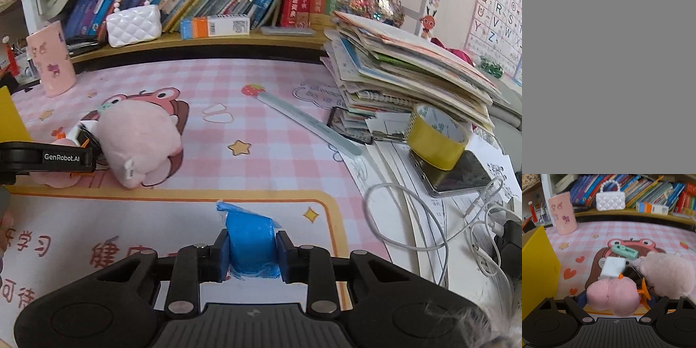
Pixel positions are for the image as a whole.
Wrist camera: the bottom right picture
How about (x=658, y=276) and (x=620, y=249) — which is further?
(x=620, y=249)

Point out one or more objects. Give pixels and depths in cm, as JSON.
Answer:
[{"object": "white charger", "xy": [613, 267], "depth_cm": 19.1}, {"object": "yellow box", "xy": [534, 270], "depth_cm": 12.4}, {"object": "pink plush ball", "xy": [613, 296], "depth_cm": 11.0}, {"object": "orange clip", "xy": [644, 295], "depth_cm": 11.6}, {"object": "larger plush toy", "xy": [666, 275], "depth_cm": 12.9}]

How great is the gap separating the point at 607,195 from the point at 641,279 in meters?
0.38

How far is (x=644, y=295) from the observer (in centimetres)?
11.6

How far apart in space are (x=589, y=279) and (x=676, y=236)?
1.118 ft

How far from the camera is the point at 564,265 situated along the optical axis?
24.3cm

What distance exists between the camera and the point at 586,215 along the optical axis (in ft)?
1.44

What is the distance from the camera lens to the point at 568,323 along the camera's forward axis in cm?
5.3

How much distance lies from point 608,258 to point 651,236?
0.20m

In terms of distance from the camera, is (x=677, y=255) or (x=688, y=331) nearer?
(x=688, y=331)

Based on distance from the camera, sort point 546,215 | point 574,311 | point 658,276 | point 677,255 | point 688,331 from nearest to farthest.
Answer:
point 688,331 < point 574,311 < point 658,276 < point 677,255 < point 546,215

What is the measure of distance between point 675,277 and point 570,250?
0.901ft

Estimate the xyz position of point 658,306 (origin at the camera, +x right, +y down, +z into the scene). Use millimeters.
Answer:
(41, 38, 71)

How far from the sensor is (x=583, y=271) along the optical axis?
0.23m

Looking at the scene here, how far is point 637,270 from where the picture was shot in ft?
0.53

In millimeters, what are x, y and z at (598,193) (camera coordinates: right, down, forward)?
(-52, -285, 352)

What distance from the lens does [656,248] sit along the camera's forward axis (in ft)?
0.87

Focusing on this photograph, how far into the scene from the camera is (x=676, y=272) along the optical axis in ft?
0.40
